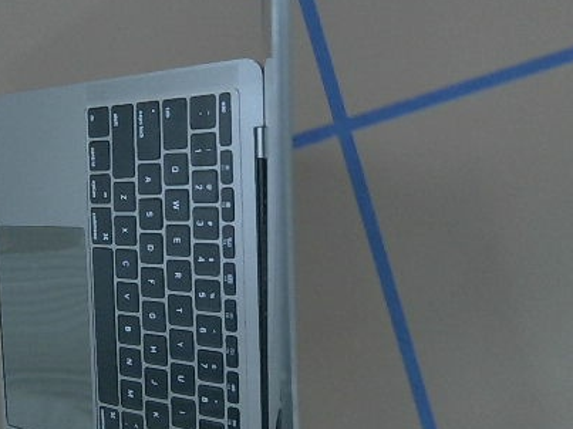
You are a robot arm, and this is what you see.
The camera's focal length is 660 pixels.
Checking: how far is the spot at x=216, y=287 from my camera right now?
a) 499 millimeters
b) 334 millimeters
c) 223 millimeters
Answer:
b) 334 millimeters
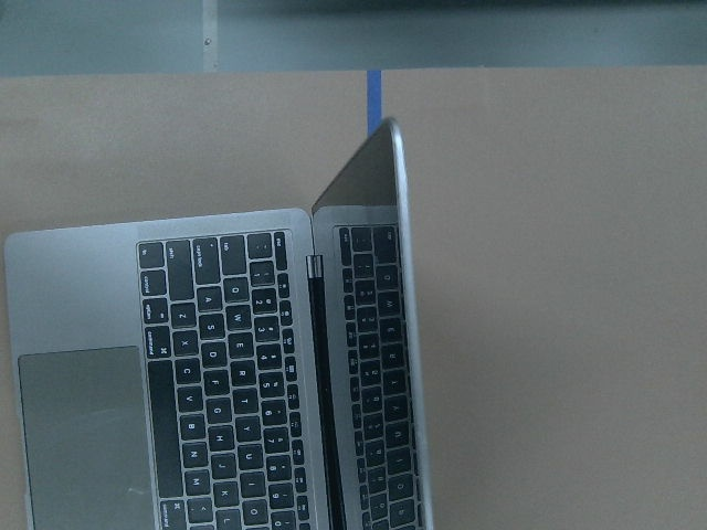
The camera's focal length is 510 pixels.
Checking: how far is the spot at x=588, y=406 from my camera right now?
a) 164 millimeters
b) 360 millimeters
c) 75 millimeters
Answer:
b) 360 millimeters
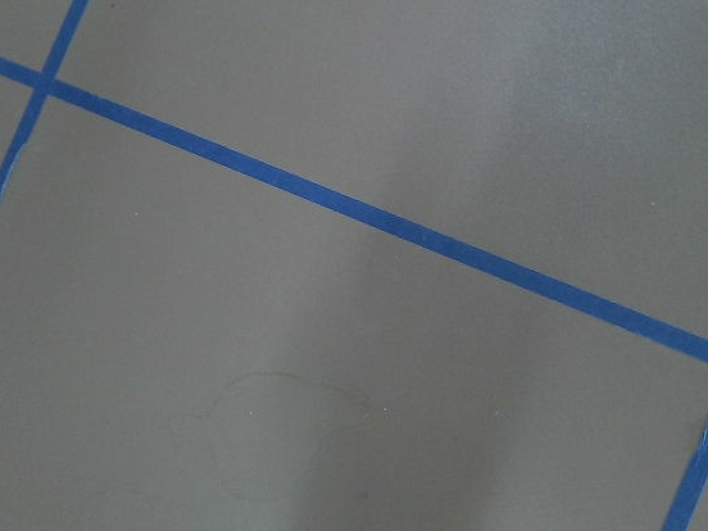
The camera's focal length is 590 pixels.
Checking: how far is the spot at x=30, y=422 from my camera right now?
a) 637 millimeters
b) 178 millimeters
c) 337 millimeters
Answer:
c) 337 millimeters
